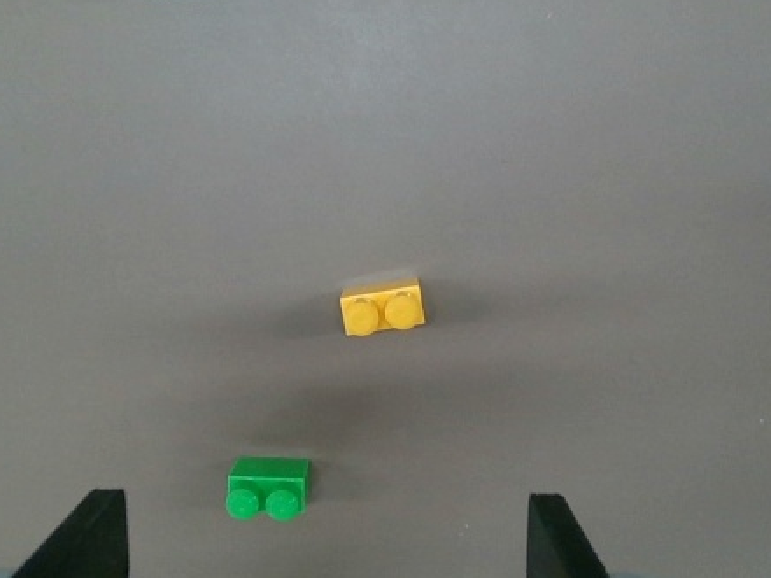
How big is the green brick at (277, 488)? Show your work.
True size ≈ 6.3 cm
Endpoints: (228, 488), (307, 488)
Size in the image = 307 − 228 = 79 px
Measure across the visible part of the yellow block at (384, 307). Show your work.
True size ≈ 6.1 cm
Endpoints: (341, 314), (421, 302)
Size in the image = √((421 − 341)² + (314 − 302)²) = 81 px
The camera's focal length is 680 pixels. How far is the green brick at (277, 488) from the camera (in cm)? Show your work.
Distance from the camera = focal length × true size / size in the image = 680 × 6.3 / 79 = 54.2 cm
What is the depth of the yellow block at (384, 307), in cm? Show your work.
Distance from the camera = focal length × true size / size in the image = 680 × 6.1 / 81 = 51.2 cm
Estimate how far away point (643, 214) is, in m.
0.551
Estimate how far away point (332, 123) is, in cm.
54.3
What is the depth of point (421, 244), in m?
0.556
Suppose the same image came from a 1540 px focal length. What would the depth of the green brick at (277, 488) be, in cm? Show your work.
Distance from the camera = focal length × true size / size in the image = 1540 × 6.3 / 79 = 122.8 cm
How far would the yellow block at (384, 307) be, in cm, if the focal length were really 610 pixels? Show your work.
Distance from the camera = focal length × true size / size in the image = 610 × 6.1 / 81 = 45.9 cm
